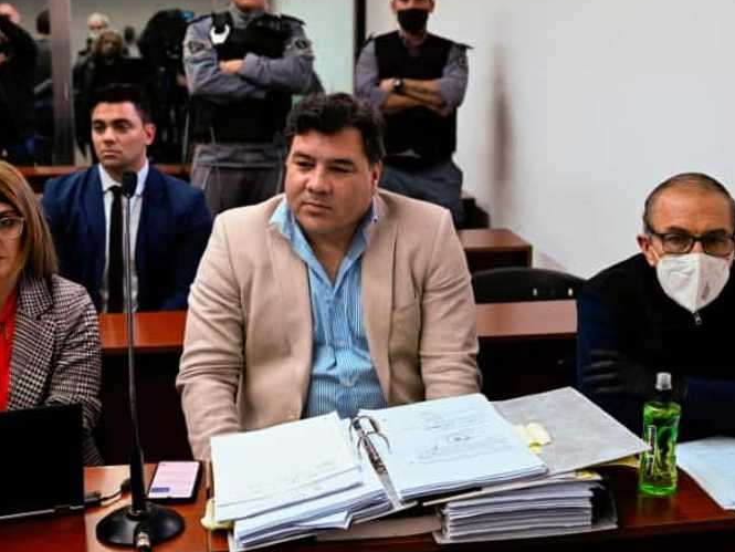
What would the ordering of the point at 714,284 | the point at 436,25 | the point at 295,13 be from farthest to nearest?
the point at 295,13 > the point at 436,25 > the point at 714,284

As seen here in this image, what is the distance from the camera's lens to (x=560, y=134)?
13.9ft

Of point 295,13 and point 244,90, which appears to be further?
point 295,13

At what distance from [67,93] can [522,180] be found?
13.1 ft

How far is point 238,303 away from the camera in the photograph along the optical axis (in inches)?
87.3

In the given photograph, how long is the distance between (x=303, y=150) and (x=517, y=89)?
112 inches

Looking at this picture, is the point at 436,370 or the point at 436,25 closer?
the point at 436,370

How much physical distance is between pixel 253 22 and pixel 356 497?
11.0 ft

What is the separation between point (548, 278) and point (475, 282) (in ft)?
0.75

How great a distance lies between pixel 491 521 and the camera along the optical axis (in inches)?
62.2

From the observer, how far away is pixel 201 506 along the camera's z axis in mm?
1707

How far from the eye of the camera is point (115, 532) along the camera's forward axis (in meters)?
1.59

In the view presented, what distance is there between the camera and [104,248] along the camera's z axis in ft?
10.5

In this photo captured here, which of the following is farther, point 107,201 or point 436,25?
point 436,25

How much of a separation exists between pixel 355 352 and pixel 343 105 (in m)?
0.52

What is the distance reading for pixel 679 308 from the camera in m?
2.16

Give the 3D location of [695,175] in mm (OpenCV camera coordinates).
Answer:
(687, -211, 2219)

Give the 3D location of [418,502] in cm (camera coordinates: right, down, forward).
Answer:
(8, 34, 159)

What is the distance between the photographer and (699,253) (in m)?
2.13

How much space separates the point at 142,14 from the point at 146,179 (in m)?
4.61

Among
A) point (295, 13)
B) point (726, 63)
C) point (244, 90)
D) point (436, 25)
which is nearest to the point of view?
point (726, 63)

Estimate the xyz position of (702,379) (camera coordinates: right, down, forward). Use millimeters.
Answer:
(637, 197, 2031)

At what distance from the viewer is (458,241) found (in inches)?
91.5
